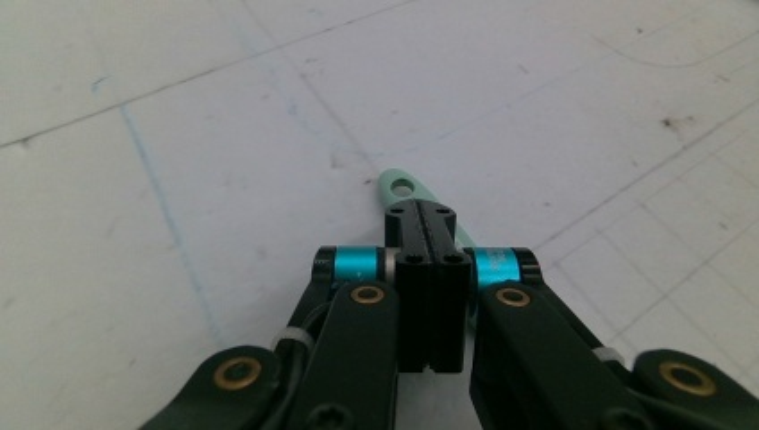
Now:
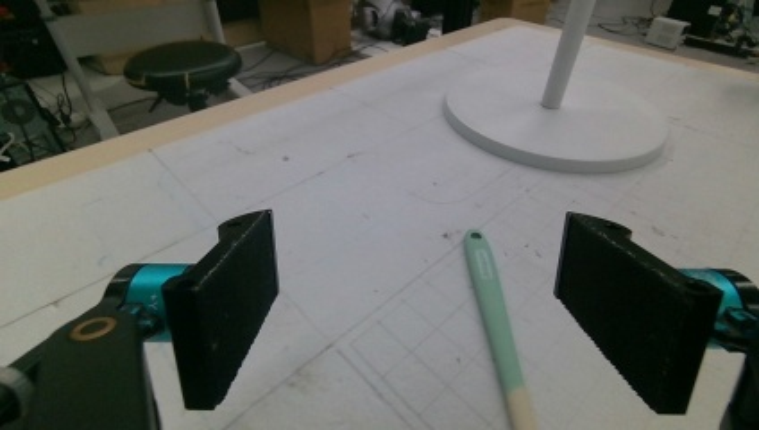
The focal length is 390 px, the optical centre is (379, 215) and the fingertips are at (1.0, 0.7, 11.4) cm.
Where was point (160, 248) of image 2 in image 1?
[188, 75]
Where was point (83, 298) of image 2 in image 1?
[68, 137]
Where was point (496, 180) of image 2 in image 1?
[752, 37]
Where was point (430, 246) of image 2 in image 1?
[641, 138]
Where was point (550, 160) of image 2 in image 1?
out of view
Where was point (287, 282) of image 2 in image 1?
[395, 164]
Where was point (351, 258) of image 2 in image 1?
[501, 138]
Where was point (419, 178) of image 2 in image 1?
[612, 17]
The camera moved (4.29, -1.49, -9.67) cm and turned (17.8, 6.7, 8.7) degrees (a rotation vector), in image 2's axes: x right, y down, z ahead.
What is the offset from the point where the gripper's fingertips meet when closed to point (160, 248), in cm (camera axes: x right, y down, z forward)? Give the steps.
Same point in image 1: (188, 75)
Lens distortion: small
Without the rotation = (188, 75) rotated by (-17.8, -6.7, -8.7) degrees = (129, 230)
Parallax in x = 129 − 160 = -31 px
Pixels from centre = 129 − 379 = -250 px
Depth = (focal length × move right − pixels from centre × move ahead) / parallax = (390 × 4.29 − (-250) × (-9.67)) / (-31) = (1673.1 − 2417.5) / (-31) = -744.4 / (-31) = 24.0 cm
Right of the camera = (x − centre x) × depth / focal length = (160 − 379) × 24.0 / 390 = -13.5 cm
Down from the camera = (y − centre y) × depth / focal length = (248 − 215) × 24.0 / 390 = 2.0 cm
Offset = (right, down, depth) − fingertips = (-13.5, 2.0, 24.0) − (1.0, 0.7, 11.4) = (-14.5, 1.3, 12.6) cm
Between the fingers? no
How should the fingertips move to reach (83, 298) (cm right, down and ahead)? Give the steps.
Same point in image 1: (68, 137)
Lens distortion: small
Without the rotation = (68, 137) rotated by (-17.8, -6.7, -8.7) degrees = (-16, 315)
Parallax in x = -16 − 83 = -99 px
Pixels from centre = -16 − 379 = -395 px
Depth = (focal length × move right − pixels from centre × move ahead) / parallax = (390 × 4.29 − (-395) × (-9.67)) / (-99) = (1673.1 − 3819.65) / (-99) = -2146.55 / (-99) = 21.7 cm
Right of the camera ≈ -16.7 cm
Down from the camera ≈ 4.7 cm
Offset = (right, down, depth) − fingertips = (-16.7, 4.7, 21.7) − (1.0, 0.7, 11.4) = (-17.7, 4.0, 10.3) cm
Between the fingers? no
